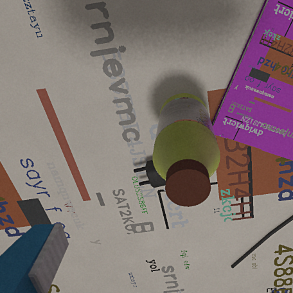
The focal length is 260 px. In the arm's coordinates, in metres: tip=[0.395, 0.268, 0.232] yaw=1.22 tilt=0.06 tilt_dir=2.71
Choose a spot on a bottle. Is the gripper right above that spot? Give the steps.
Bottle: at (186, 149)
Spot straight below the gripper: (180, 88)
Gap right in the image ≈ 0.003 m
Gap up in the image ≈ -0.015 m
Image right, in the arm's axes = (cos(yaw), sin(yaw)) = (cos(1.22), sin(1.22)) = (0.344, 0.939)
Image up, in the arm's axes = (-sin(yaw), cos(yaw)) = (-0.939, 0.344)
Move = gap right × image right + gap up × image up = 0.003 × (0.344, 0.939) + (-0.015) × (-0.939, 0.344) = (0.015, -0.002) m
New position = tip + move = (0.395, 0.268) + (0.015, -0.002) = (0.410, 0.266) m
Distance to move = √(0.015² + (-0.002)²) = 0.015 m
Lined up (within 0.02 m)? 0.015 < 0.02, so yes
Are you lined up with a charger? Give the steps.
Charger: at (152, 175)
Spot straight below the gripper: (180, 88)
Gap right in the image ≈ -0.034 m
Gap up in the image ≈ -0.090 m
Image right, in the arm's axes = (cos(yaw), sin(yaw)) = (cos(1.22), sin(1.22)) = (0.344, 0.939)
Image up, in the arm's axes = (-sin(yaw), cos(yaw)) = (-0.939, 0.344)
Move = gap right × image right + gap up × image up = -0.034 × (0.344, 0.939) + (-0.090) × (-0.939, 0.344) = (0.073, -0.063) m
New position = tip + move = (0.395, 0.268) + (0.073, -0.063) = (0.468, 0.205) m
Distance to move = √(0.073² + (-0.063)²) = 0.096 m
Lined up (within 0.02 m)? 0.096 ≥ 0.02, so no
